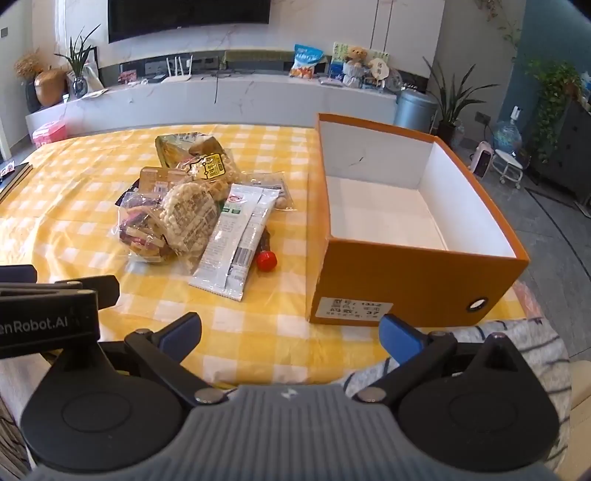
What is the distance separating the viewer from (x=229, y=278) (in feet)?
0.914

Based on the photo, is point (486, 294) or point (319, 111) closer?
point (486, 294)

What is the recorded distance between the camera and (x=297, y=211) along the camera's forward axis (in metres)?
0.389

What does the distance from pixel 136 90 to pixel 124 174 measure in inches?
60.62

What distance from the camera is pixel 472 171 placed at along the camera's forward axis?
4.996 feet

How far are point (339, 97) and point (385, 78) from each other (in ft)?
1.295

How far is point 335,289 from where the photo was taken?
8.73 inches

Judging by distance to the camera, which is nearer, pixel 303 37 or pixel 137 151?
pixel 137 151

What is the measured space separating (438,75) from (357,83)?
2.164ft

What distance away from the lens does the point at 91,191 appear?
1.298ft

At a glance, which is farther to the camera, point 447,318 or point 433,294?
point 447,318

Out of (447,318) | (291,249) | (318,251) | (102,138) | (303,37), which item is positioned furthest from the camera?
(303,37)

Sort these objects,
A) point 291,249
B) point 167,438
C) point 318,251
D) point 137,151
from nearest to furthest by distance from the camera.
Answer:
point 167,438
point 318,251
point 291,249
point 137,151

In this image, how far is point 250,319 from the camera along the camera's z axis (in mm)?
262

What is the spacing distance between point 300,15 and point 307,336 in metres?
1.905

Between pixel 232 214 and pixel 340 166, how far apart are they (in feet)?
0.745

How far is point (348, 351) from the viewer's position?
24.4 cm

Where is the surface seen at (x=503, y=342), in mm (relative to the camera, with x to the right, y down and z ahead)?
(76, 33, 74)

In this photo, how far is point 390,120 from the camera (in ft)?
5.278

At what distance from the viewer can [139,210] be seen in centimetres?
27.4

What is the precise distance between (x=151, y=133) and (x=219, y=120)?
47.38 inches

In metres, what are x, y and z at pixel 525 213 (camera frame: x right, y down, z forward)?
(1.501, -0.230, 1.306)

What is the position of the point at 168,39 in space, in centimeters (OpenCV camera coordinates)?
(-86.4, -146.2, 137.3)
